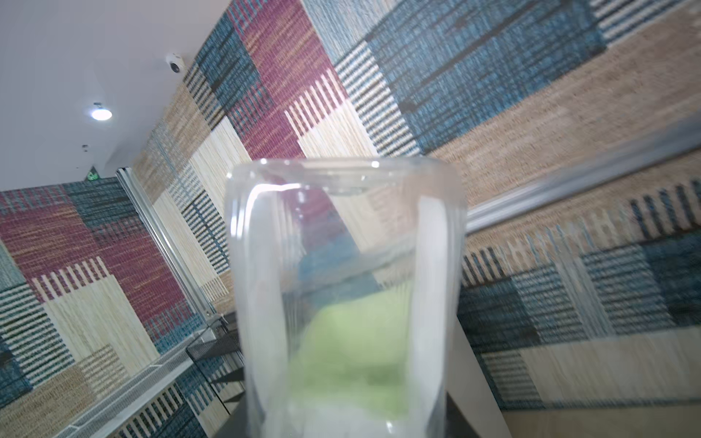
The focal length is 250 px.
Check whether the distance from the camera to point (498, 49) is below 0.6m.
yes
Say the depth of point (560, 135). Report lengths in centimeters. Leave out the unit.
36
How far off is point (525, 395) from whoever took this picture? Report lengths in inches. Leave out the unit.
19
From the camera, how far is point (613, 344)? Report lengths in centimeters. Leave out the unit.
41
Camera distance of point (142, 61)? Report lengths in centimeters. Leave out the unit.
51
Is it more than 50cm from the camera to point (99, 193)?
yes
